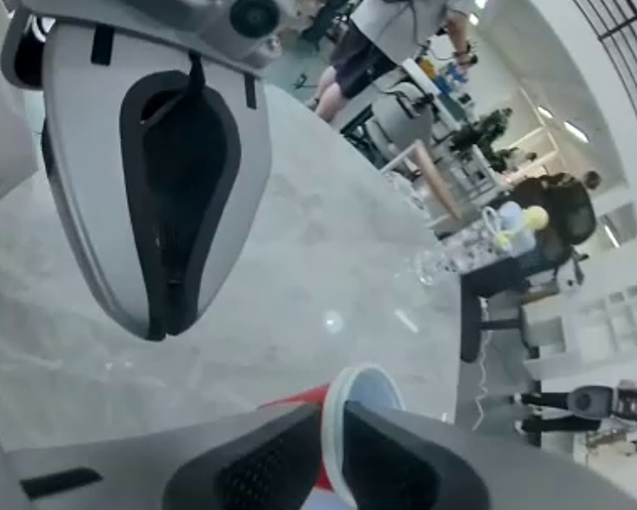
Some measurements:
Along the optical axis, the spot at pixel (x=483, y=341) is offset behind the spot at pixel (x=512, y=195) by 1.12 meters.
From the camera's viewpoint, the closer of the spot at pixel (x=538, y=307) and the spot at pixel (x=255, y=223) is the spot at pixel (x=255, y=223).
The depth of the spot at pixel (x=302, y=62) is 2.51 meters.
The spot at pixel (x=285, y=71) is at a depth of 2.22 meters.
